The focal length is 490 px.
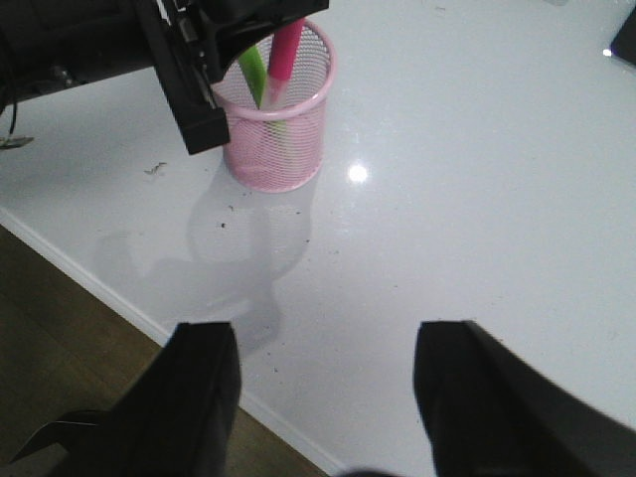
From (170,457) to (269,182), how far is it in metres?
0.31

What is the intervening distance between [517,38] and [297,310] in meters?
0.33

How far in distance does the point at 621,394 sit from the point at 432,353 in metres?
0.30

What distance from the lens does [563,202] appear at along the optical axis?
38.7 cm

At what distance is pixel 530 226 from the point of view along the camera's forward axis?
37.7 centimetres

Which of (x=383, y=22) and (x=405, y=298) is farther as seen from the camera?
(x=383, y=22)

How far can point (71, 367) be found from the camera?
1004 mm

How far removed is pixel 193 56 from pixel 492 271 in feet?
0.85

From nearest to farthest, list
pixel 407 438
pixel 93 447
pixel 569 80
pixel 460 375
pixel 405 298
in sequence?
pixel 93 447, pixel 460 375, pixel 407 438, pixel 405 298, pixel 569 80

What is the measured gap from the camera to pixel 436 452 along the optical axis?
0.337 ft

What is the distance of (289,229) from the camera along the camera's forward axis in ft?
1.22

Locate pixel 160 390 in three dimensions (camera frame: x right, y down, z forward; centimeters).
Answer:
(-2.7, 2.8, 8.6)

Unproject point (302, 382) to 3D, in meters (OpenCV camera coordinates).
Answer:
(-0.008, 0.102, 0.323)

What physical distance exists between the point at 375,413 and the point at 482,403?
0.24 meters

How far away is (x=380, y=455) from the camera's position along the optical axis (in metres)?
0.31

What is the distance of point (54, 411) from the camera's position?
968mm

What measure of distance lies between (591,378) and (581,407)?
299 millimetres

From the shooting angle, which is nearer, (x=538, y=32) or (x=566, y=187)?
(x=566, y=187)

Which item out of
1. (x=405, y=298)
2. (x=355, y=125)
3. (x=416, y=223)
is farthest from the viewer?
(x=355, y=125)

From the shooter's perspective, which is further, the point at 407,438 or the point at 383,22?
the point at 383,22

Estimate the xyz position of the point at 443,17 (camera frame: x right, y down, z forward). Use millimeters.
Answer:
(124, -201, 473)

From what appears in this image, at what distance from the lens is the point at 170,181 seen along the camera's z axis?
15.17 inches

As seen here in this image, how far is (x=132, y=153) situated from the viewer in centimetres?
39.5
